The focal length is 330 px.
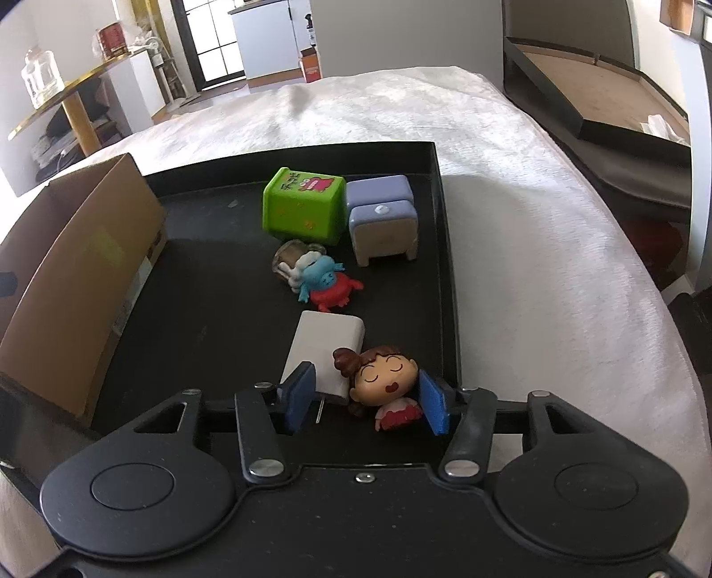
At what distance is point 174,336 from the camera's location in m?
0.191

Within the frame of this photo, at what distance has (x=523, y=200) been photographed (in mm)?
233

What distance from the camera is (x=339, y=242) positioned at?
0.223m

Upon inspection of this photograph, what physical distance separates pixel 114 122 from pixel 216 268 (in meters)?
1.677

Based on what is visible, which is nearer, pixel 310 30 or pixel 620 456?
pixel 620 456

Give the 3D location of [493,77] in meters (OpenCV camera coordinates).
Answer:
(0.590, -0.984, 1.209)

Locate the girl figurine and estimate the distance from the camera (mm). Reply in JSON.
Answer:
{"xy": [383, 383], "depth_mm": 122}

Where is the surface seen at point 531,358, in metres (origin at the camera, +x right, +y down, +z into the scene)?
(0.086, 0.035, 0.154)

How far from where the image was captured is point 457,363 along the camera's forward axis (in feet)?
0.408

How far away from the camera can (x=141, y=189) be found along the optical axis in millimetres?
202

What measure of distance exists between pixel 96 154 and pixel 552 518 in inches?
37.55

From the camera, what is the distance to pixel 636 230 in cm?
30.6

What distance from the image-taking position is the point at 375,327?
181mm

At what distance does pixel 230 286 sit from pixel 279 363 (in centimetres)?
7.3

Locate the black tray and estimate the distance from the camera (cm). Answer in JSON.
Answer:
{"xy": [200, 285], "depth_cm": 21.6}

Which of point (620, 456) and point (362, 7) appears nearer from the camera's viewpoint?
point (620, 456)

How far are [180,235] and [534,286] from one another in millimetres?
278

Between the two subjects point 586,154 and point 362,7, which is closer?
point 586,154

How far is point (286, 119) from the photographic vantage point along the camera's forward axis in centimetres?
42.1
